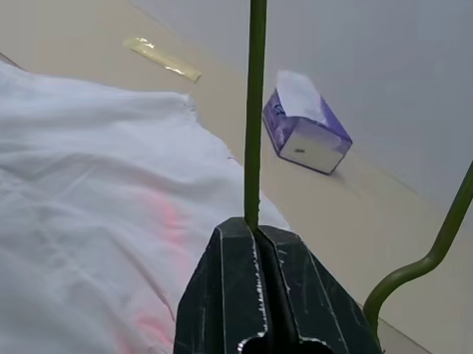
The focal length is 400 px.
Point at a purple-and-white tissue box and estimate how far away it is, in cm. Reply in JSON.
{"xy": [307, 134], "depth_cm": 52.1}
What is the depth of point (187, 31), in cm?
71.2
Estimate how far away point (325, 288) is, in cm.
6.7
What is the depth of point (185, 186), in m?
0.35
